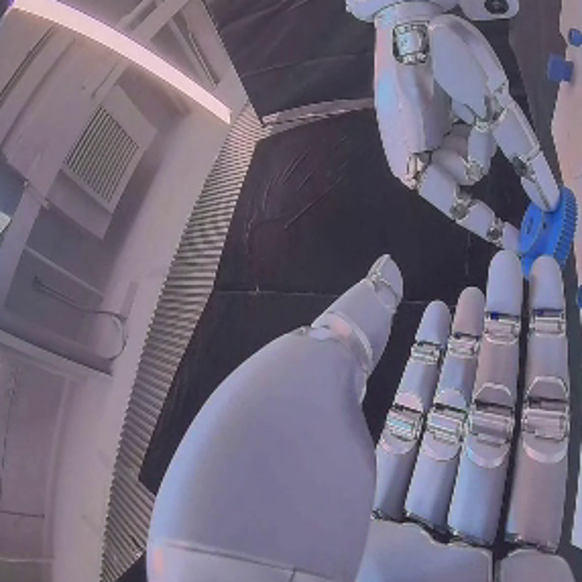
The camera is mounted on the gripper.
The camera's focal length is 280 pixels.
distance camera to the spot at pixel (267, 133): 146 cm.
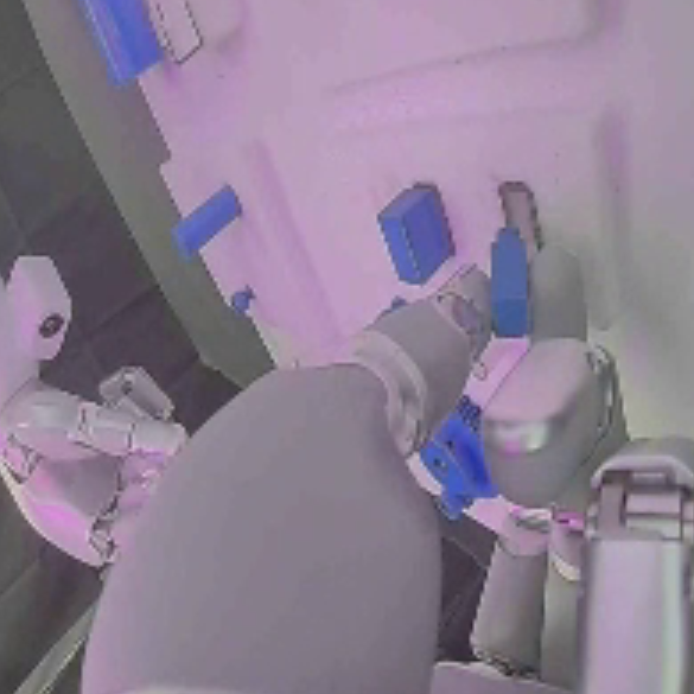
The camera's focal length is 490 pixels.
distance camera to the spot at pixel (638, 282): 12 cm.
